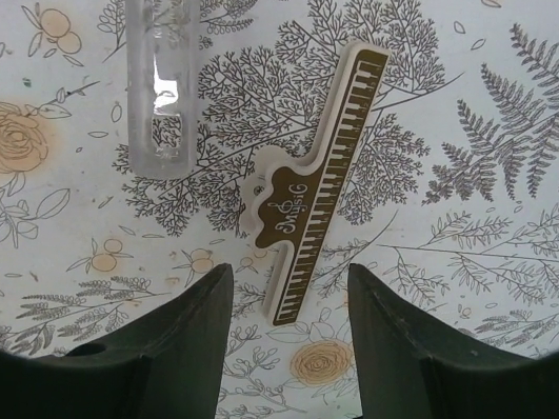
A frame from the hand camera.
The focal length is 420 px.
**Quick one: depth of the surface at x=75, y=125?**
17.6 cm.

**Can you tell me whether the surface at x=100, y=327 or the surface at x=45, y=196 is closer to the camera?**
The surface at x=45, y=196.

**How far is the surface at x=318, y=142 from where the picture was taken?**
19.0 cm.

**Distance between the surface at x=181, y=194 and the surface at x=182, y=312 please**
10.4 cm.

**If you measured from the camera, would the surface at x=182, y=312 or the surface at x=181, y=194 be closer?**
The surface at x=182, y=312.

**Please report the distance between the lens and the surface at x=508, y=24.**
17.9 cm.

